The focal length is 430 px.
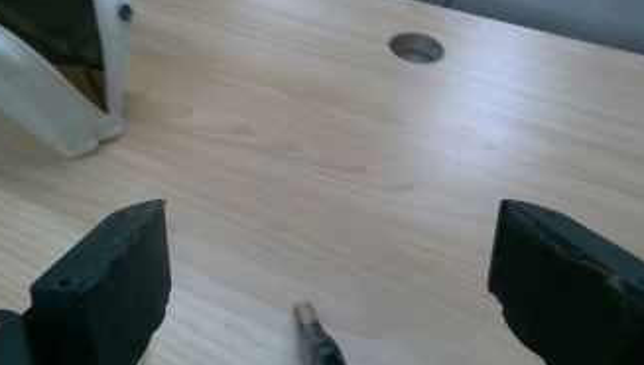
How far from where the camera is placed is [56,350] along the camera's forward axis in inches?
2.43

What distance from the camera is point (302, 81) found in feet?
1.138

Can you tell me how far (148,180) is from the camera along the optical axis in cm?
26.9

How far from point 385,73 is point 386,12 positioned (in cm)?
10.2

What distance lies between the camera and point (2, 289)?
8.42 inches

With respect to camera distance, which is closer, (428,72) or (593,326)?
(593,326)

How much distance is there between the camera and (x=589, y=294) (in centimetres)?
7.0

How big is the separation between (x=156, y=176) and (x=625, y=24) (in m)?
1.944

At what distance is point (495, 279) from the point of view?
0.314 ft

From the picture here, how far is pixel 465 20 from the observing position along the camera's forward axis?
0.430 m

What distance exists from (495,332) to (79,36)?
11.71 inches

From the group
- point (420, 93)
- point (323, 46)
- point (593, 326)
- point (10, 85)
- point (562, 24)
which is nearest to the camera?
point (593, 326)

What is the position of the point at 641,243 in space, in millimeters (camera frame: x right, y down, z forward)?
(194, 37, 271)

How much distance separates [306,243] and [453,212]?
0.317 ft

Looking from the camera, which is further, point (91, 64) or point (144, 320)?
point (91, 64)

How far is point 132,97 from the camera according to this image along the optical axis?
31.9 centimetres

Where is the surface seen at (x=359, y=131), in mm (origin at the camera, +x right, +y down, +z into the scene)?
(27, -37, 315)

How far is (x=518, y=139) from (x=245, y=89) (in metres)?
0.208

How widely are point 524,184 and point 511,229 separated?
0.744 feet

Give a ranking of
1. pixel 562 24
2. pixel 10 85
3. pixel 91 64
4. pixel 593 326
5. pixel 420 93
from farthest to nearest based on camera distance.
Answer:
1. pixel 562 24
2. pixel 420 93
3. pixel 91 64
4. pixel 10 85
5. pixel 593 326

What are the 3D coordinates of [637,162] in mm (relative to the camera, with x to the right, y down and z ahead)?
(223, -14, 317)

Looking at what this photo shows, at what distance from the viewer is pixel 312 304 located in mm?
225
